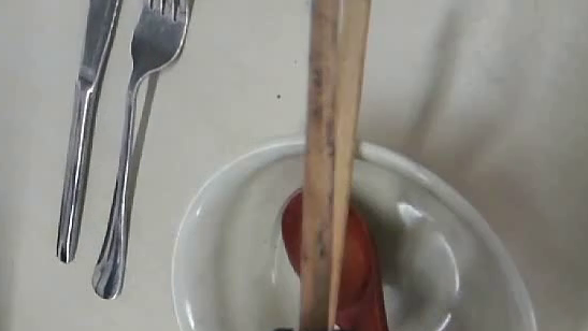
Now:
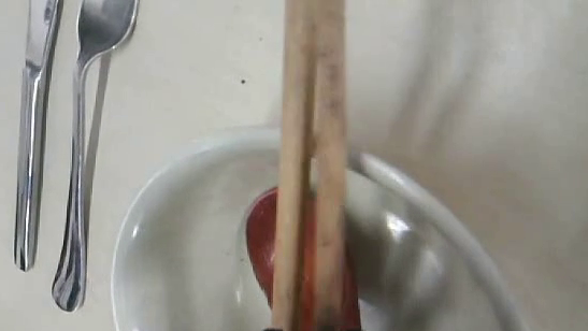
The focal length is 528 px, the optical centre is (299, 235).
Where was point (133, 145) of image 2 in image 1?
[177, 150]
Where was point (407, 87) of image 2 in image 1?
[421, 102]
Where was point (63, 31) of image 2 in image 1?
[116, 50]
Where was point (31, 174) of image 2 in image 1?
[78, 175]
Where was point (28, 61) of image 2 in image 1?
[81, 76]
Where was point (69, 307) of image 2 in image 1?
[107, 295]
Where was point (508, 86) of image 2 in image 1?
[504, 103]
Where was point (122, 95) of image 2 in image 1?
[168, 106]
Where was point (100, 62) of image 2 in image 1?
[150, 77]
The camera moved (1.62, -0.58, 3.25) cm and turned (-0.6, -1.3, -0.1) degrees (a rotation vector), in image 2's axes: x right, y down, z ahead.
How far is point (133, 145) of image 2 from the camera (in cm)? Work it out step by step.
Same point in image 1: (177, 150)
Lens distortion: small
With the camera's turn undone = (177, 150) rotated by (0.6, 1.3, 0.1) degrees = (190, 145)
Disparity in x = 190 - 133 = 57 px
Pixels from centre = 190 - 299 = -109 px
Depth = (focal length * move right - pixels from centre * move ahead) / disparity = (528 * 1.62 - (-109) * 3.25) / 57 = (855.36 - (-354.25)) / 57 = 1209.61 / 57 = 21.2 cm
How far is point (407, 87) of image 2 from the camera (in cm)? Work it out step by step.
Same point in image 1: (421, 102)
Lens distortion: small
With the camera's turn undone = (421, 102) rotated by (0.6, 1.3, 0.1) degrees = (434, 96)
Disparity in x = 434 - 407 = 27 px
Pixels from centre = 434 - 299 = 135 px
Depth = (focal length * move right - pixels from centre * move ahead) / disparity = (528 * 1.62 - 135 * 3.25) / 27 = (855.36 - 438.75) / 27 = 416.61 / 27 = 15.4 cm
